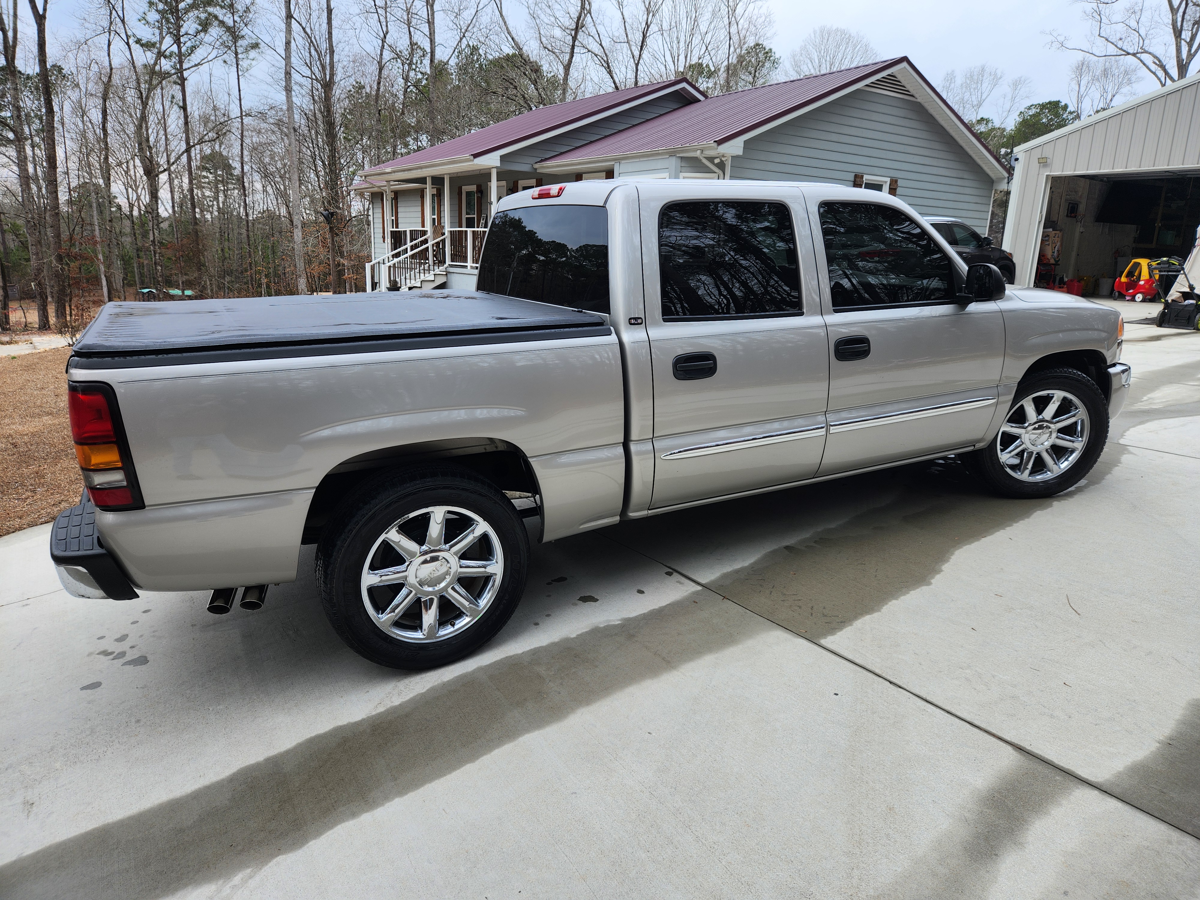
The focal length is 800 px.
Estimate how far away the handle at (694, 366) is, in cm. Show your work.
Opposite edges: (672, 368), (716, 364)
Actual span ≈ 18.0 cm
Span in pixels = √((716 - 672)² + (368 - 364)²) = 44 px
Depth = focal length · actual span / span in pixels = 800 · 18.0 / 44 = 327.3 cm
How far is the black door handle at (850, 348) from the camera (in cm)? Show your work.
Opposite edges: (833, 350), (870, 346)
Actual span ≈ 17.4 cm
Span in pixels = √((870 - 833)² + (350 - 346)²) = 37 px
Depth = focal length · actual span / span in pixels = 800 · 17.4 / 37 = 376.2 cm
